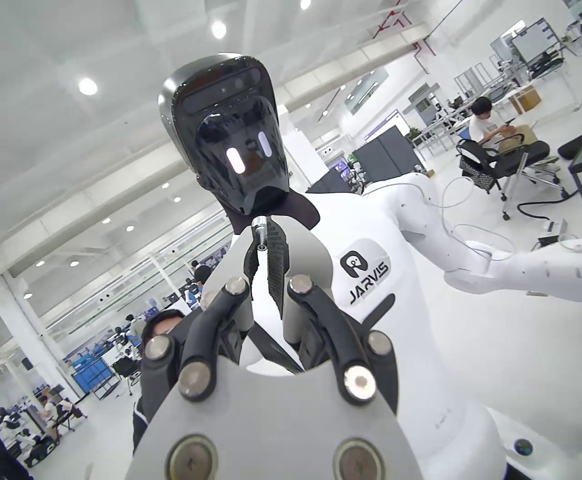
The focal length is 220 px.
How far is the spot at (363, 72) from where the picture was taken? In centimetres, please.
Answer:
453.5
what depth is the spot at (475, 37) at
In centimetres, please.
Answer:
284.2
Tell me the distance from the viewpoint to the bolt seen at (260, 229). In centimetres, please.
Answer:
12.5
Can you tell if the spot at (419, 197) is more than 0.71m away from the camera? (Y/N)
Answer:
N
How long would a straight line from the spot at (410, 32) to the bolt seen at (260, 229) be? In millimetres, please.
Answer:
6233
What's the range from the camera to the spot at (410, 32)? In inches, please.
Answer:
157.0
